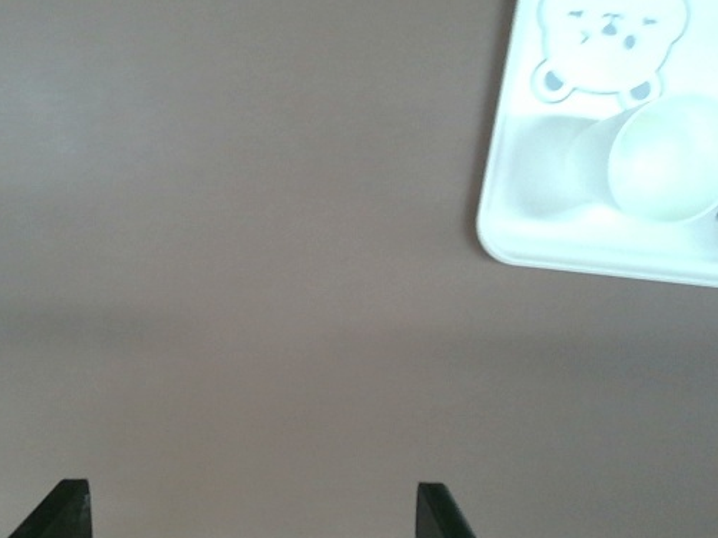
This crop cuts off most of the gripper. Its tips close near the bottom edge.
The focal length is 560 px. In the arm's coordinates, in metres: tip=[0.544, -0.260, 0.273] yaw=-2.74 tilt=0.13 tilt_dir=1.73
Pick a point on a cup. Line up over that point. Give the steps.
Cup: pixel (662, 160)
Spot straight below the gripper: (285, 306)
Gap right in the picture ~ 0.279 m
Gap up in the picture ~ 0.105 m
Picture right, in the arm's axes = (cos(yaw), sin(yaw)) = (cos(-2.74), sin(-2.74)) = (-0.920, -0.391)
Picture up, in the arm's axes = (-sin(yaw), cos(yaw)) = (0.391, -0.920)
Move = gap right * picture right + gap up * picture up = 0.279 * (-0.920, -0.391) + 0.105 * (0.391, -0.920) = (-0.216, -0.206) m
Goal = tip + move = (0.544, -0.260) + (-0.216, -0.206) = (0.328, -0.466) m
Distance to move = sqrt((-0.216)**2 + (-0.206)**2) = 0.298 m
Lined up to begin with (within 0.02 m)? 0.298 >= 0.02, so no
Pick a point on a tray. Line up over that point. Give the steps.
Tray: pixel (618, 35)
Spot straight below the gripper: (285, 306)
Gap right in the picture ~ 0.238 m
Gap up in the picture ~ 0.191 m
Picture right, in the arm's axes = (cos(yaw), sin(yaw)) = (cos(-2.74), sin(-2.74)) = (-0.920, -0.391)
Picture up, in the arm's axes = (-sin(yaw), cos(yaw)) = (0.391, -0.920)
Move = gap right * picture right + gap up * picture up = 0.238 * (-0.920, -0.391) + 0.191 * (0.391, -0.920) = (-0.144, -0.269) m
Goal = tip + move = (0.544, -0.260) + (-0.144, -0.269) = (0.400, -0.529) m
Distance to move = sqrt((-0.144)**2 + (-0.269)**2) = 0.305 m
Lined up to begin with (within 0.02 m)? 0.305 >= 0.02, so no
